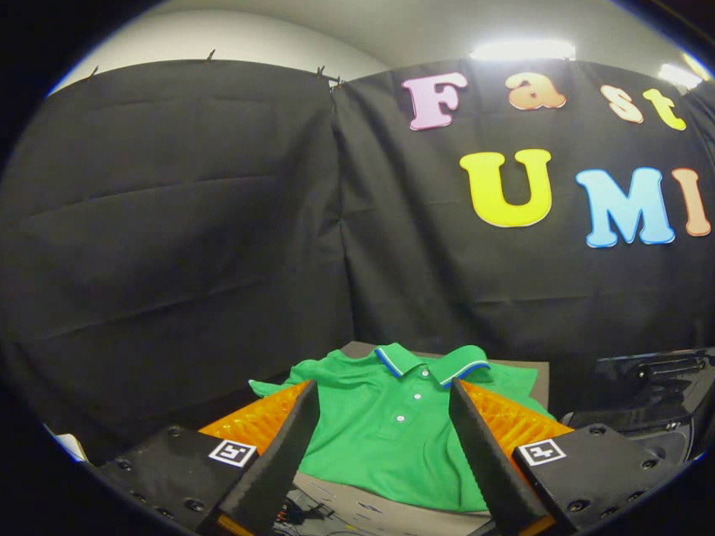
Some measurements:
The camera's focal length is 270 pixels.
The spot at 223,124 closer than 1000 mm to the lens? True or false?
True.

whats closer to the camera the spot at 363,452 or the spot at 178,192
The spot at 363,452.

Checking: how far is the spot at 432,107 from my camera right now?
About 859 mm.

